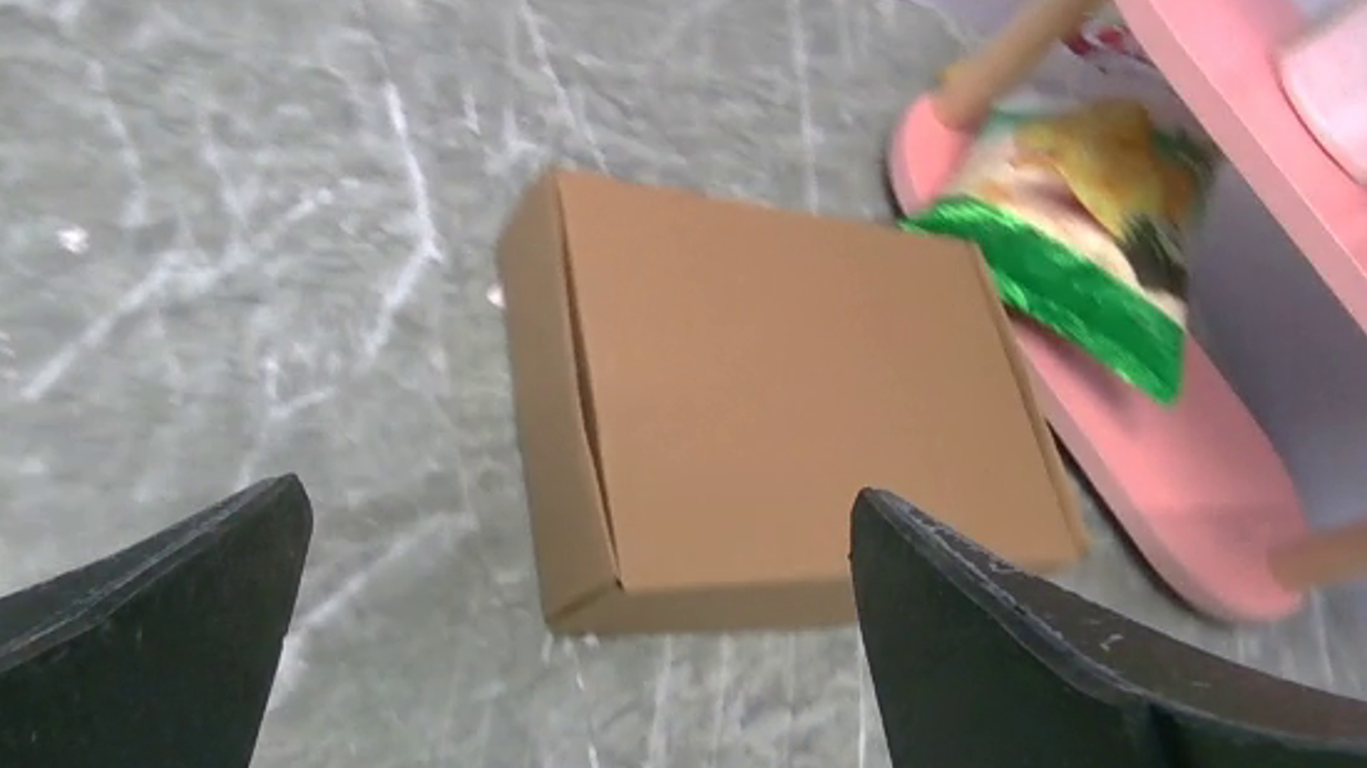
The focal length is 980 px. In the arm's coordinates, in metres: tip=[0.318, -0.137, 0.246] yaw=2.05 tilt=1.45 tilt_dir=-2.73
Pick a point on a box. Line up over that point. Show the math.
Box: pixel (729, 364)
Spot straight below the gripper: (277, 761)
Gap right in the image ~ 0.144 m
Gap up in the image ~ 0.163 m
Image right, in the arm's axes = (cos(yaw), sin(yaw)) = (cos(2.05), sin(2.05)) = (-0.461, 0.887)
Image up, in the arm's axes = (-sin(yaw), cos(yaw)) = (-0.887, -0.461)
Move = gap right * image right + gap up * image up = 0.144 * (-0.461, 0.887) + 0.163 * (-0.887, -0.461) = (-0.211, 0.053) m
Target = tip + move = (0.318, -0.137) + (-0.211, 0.053) = (0.107, -0.084) m
Distance to move = sqrt((-0.211)**2 + 0.053**2) = 0.218 m
Lined up to begin with (within 0.02 m)? 0.218 >= 0.02, so no
